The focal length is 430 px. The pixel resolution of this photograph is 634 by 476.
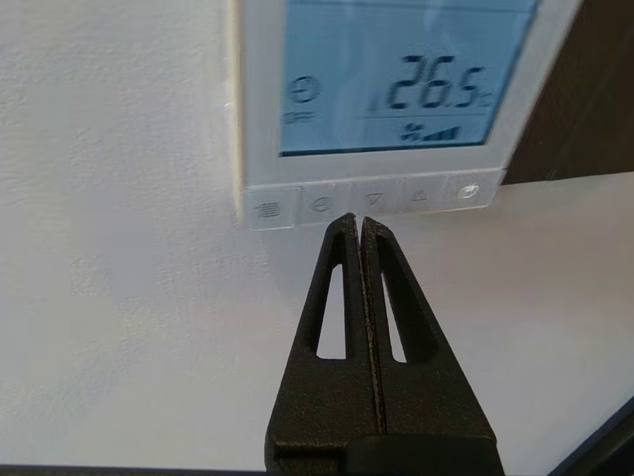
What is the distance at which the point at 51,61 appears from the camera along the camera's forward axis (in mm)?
102

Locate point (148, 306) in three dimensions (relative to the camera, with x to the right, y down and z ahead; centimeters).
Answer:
(-6.3, 2.6, 16.1)

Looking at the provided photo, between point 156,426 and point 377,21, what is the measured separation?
0.685 ft

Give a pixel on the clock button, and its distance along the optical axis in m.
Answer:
[321, 203], 0.129 m

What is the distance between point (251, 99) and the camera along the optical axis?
0.103 metres

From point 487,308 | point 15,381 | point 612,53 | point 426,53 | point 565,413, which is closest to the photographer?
point 426,53

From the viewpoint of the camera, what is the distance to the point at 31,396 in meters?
0.175

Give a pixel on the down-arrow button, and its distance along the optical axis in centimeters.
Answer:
[374,199], 13.3 centimeters

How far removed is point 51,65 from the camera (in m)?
0.102

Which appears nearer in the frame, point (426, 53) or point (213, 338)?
point (426, 53)

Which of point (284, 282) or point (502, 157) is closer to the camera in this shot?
point (502, 157)

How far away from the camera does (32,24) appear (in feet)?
0.315

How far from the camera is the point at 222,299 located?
0.170 m

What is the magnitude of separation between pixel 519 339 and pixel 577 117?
0.561 ft

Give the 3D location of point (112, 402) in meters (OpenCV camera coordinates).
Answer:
(-0.092, 0.074, 0.193)

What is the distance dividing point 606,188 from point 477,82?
4.66 inches

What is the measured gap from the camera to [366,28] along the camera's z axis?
0.099 meters

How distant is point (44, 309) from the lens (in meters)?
0.148

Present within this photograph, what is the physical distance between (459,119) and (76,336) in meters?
0.153
